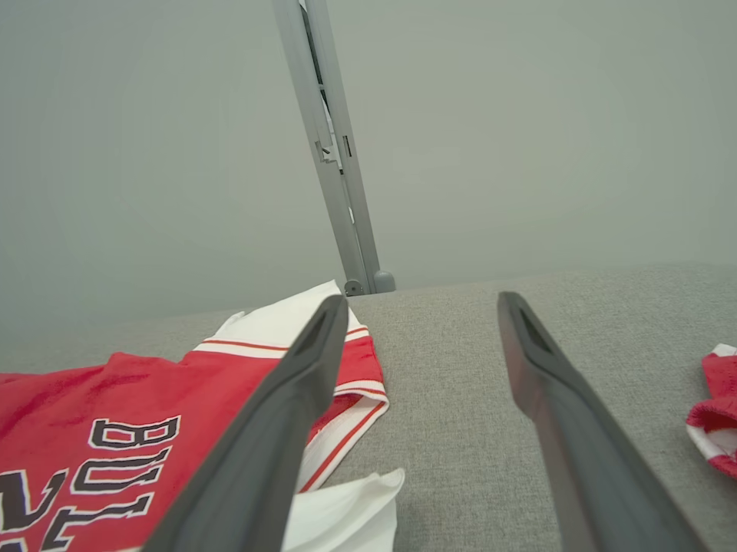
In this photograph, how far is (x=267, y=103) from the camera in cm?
63.8

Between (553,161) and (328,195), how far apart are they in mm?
395

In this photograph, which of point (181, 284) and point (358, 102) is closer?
point (358, 102)

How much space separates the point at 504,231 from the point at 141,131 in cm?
66.2

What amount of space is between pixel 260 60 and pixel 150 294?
53.0 centimetres

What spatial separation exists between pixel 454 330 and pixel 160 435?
0.768 ft

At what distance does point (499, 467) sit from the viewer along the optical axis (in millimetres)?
208

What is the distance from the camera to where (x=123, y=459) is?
0.841 ft

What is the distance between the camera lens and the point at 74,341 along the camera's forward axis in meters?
0.475

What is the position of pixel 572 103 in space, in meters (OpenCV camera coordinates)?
(0.322, -0.275, 0.568)

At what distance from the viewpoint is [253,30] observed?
0.593 meters

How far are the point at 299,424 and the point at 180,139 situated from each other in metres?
0.733

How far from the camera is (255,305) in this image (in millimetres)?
818

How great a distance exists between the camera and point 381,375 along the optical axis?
0.920ft

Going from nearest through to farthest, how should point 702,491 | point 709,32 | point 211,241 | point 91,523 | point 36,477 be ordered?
point 702,491, point 91,523, point 36,477, point 709,32, point 211,241

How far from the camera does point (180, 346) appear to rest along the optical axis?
40.8cm

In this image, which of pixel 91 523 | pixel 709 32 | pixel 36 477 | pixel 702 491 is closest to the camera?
pixel 702 491

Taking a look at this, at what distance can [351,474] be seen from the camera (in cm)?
22.6

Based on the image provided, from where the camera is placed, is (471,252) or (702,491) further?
(471,252)

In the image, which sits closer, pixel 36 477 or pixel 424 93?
pixel 36 477

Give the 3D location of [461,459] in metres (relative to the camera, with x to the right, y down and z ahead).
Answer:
(0.054, 0.108, 0.218)

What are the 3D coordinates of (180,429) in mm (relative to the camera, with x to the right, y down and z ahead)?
(-127, 104, 269)

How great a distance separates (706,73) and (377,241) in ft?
1.955
